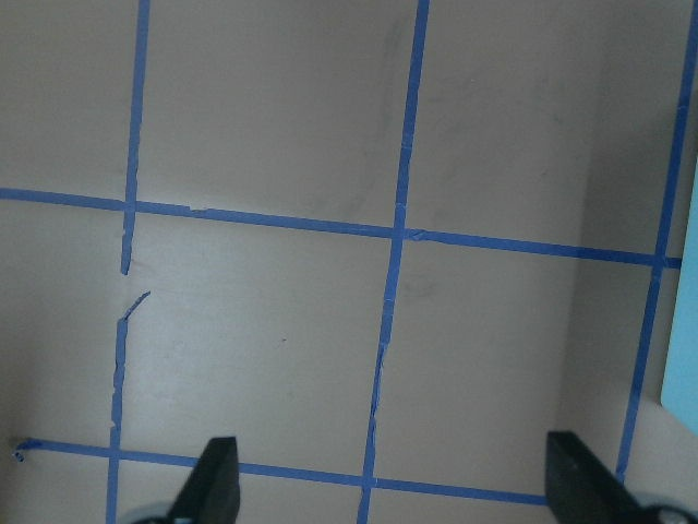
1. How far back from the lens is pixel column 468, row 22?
436 mm from the camera.
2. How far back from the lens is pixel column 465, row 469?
480 mm from the camera.
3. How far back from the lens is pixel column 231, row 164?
454 mm from the camera.
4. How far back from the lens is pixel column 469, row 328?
465 mm from the camera.
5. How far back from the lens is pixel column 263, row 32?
440 mm from the camera.
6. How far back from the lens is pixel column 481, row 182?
451 mm from the camera.
